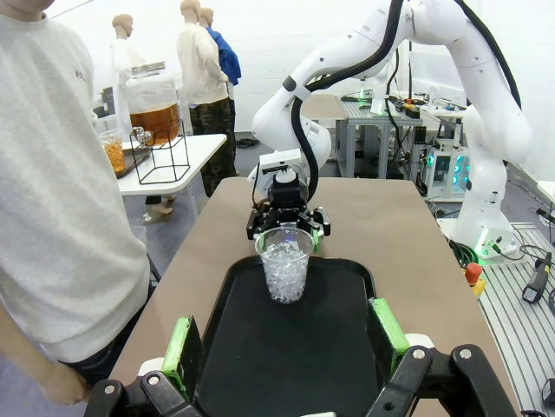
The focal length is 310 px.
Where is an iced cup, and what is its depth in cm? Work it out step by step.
Pixel: (284, 248)
Endpoints: (279, 228), (300, 296)
Span in the image = √((300 - 279)² + (296 - 228)²) = 71 px
Actual span ≈ 12.1 cm
Depth = focal length · actual span / span in the image = 310 · 12.1 / 71 = 52.8 cm
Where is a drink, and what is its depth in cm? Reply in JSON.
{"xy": [162, 125], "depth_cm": 85.7}
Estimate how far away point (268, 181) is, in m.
0.594
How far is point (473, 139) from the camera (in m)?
0.691
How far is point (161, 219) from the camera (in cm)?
241.6
